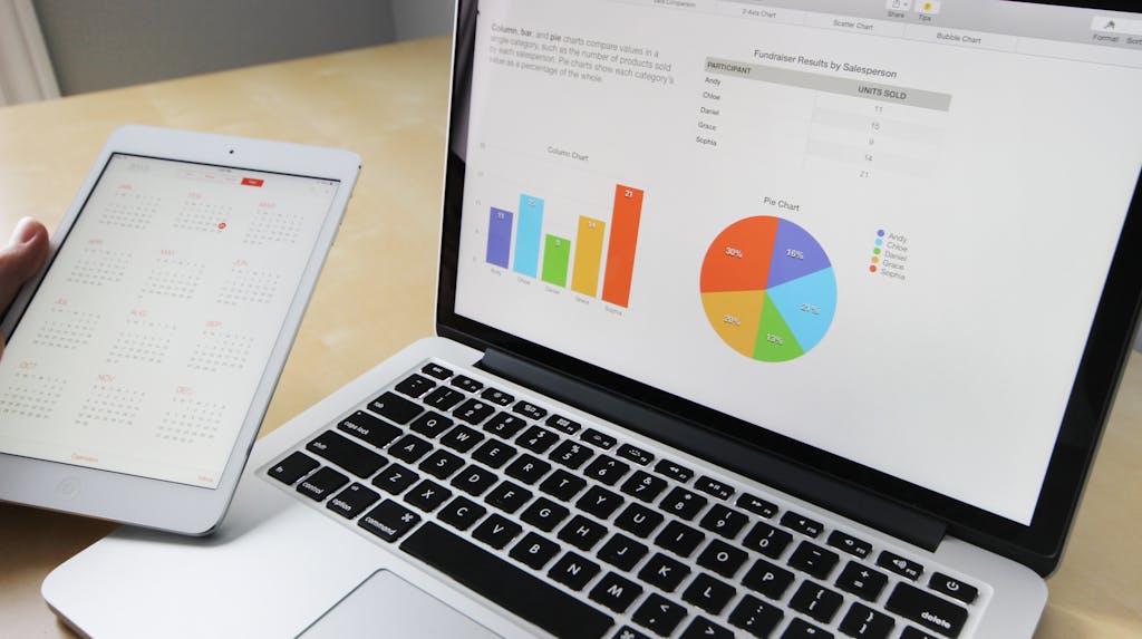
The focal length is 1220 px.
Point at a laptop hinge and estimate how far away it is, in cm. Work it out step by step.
Pixel: (723, 451)
Opposite edges: (483, 358), (942, 536)
Size in the image = √((942 - 483)² + (536 - 358)²) = 492 px
True size ≈ 22.1 cm
Depth = focal length × true size / size in the image = 1220 × 22.1 / 492 = 54.8 cm
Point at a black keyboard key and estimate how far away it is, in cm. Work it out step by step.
Pixel: (346, 453)
Opposite edges: (313, 439), (379, 467)
Size in the image = √((379 - 313)² + (467 - 439)²) = 72 px
True size ≈ 3.3 cm
Depth = focal length × true size / size in the image = 1220 × 3.3 / 72 = 55.9 cm
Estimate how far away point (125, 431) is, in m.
0.537
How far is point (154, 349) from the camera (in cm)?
55.7
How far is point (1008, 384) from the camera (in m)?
0.482
